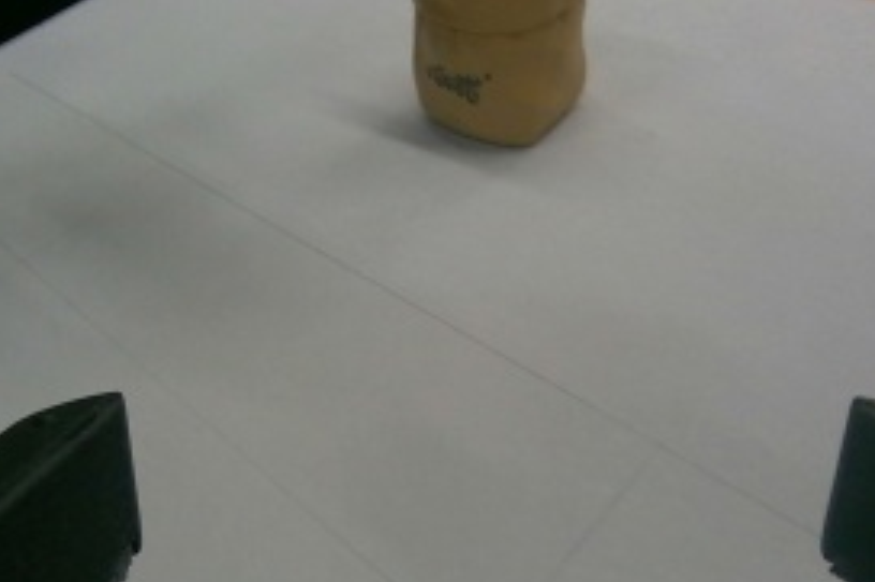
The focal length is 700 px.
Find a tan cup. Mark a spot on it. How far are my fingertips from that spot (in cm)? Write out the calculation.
Where the fingertips would meet: pixel (469, 422), depth ≈ 11.2 cm
Tan cup: pixel (497, 43), depth ≈ 29.9 cm
Forward = object depth − fingertip depth = 29.9 − 11.2 = 18.7 cm
Right of the fingertips ≈ 2.7 cm
Down from the fingertips ≈ -15.2 cm
Total distance = √(forward² + right² + down²) = √(18.7² + 2.7² + (-15.2)²) = 24.2 cm
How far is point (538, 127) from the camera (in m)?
0.33
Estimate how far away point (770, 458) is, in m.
0.23
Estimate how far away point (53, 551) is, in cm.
7.0
